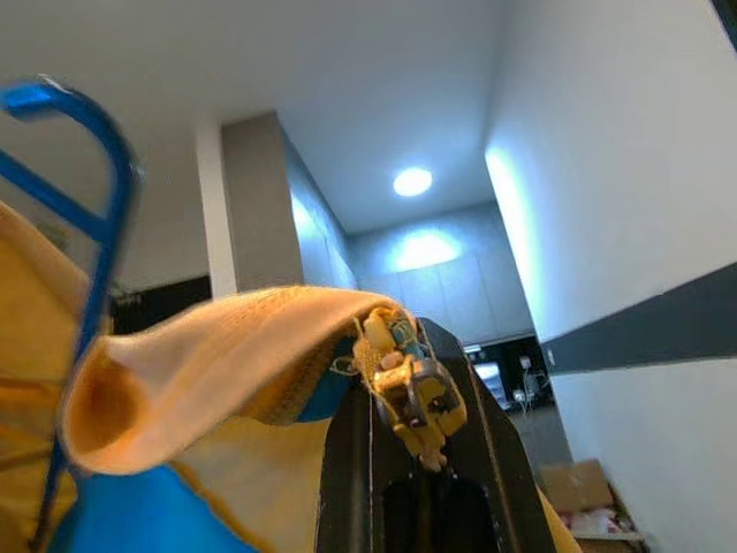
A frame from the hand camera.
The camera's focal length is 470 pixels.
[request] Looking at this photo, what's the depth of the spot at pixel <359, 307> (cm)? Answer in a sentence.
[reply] Measured from the camera, the spot at pixel <359, 307> is 8.6 centimetres away.
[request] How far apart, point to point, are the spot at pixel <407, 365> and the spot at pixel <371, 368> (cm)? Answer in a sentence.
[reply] The spot at pixel <407, 365> and the spot at pixel <371, 368> are 0.6 centimetres apart.
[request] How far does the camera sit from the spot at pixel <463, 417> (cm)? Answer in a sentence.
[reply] In camera coordinates, the spot at pixel <463, 417> has a depth of 7.1 centimetres.
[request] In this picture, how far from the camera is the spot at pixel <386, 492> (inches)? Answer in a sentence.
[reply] The spot at pixel <386, 492> sits 2.6 inches from the camera.
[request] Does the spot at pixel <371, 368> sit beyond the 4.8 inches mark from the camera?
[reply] no
